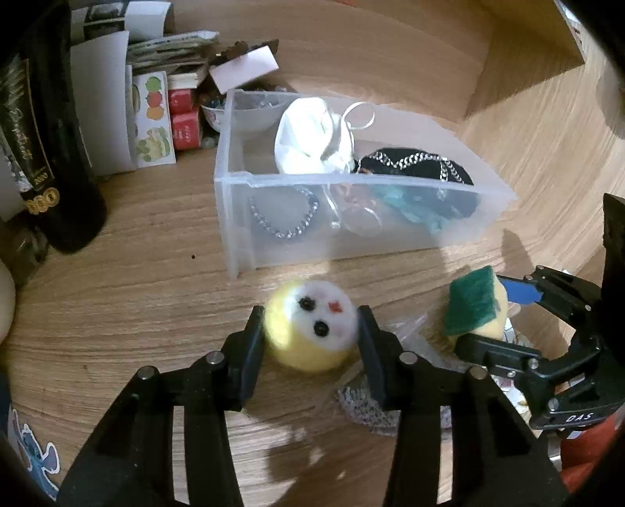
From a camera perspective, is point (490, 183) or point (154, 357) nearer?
point (154, 357)

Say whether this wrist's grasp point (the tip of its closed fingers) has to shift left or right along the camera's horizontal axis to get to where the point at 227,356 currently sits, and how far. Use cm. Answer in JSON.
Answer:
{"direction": "left", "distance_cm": 3.1}

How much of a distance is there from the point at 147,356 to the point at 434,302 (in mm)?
197

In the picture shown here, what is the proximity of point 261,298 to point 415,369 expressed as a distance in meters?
0.10

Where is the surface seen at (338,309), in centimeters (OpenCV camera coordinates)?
(1.2, 2.6, 10.4)

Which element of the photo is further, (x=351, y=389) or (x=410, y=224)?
(x=410, y=224)

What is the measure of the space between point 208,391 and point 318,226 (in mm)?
100

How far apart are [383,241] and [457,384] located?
0.12m

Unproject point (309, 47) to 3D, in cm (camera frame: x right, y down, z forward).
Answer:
(-0.3, -28.5, 24.5)

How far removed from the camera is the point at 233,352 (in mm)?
81

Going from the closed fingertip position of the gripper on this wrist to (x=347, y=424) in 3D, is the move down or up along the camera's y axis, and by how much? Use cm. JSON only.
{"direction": "down", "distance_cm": 5.7}

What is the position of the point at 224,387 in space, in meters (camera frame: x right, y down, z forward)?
(-0.029, 0.045, 0.067)

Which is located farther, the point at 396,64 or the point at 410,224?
the point at 396,64

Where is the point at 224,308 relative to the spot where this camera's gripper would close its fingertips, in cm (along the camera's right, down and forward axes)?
(-5.2, 0.0, 0.3)

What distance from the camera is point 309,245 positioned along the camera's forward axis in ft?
0.49

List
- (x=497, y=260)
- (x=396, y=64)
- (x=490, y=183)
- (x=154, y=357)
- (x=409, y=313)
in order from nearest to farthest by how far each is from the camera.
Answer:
1. (x=154, y=357)
2. (x=409, y=313)
3. (x=490, y=183)
4. (x=497, y=260)
5. (x=396, y=64)

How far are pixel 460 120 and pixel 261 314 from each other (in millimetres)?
559

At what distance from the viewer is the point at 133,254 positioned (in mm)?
142

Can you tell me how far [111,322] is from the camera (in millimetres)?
108

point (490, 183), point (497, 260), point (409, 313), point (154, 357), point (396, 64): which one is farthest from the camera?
point (396, 64)

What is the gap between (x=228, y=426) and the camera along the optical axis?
0.302 feet

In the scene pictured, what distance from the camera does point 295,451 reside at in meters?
0.09

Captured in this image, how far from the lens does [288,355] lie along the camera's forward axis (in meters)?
0.10

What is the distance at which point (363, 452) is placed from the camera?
9.2 cm

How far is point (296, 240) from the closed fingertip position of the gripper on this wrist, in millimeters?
43

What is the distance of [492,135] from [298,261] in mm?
482

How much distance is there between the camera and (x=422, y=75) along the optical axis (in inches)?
12.15
